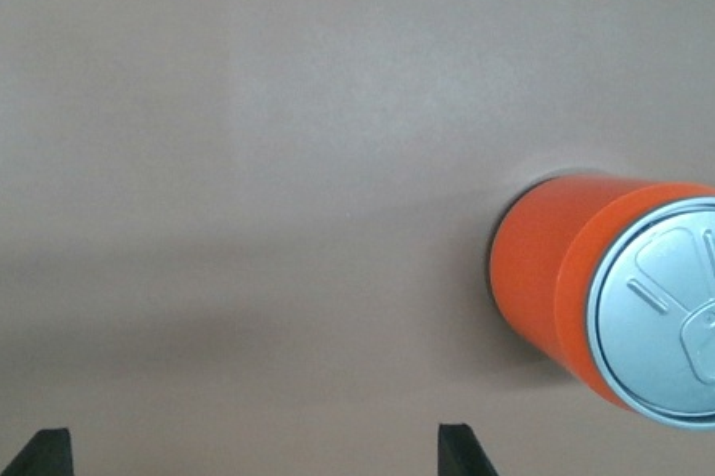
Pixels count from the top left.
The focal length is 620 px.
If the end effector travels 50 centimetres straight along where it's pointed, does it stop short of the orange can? No.
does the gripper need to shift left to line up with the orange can No.
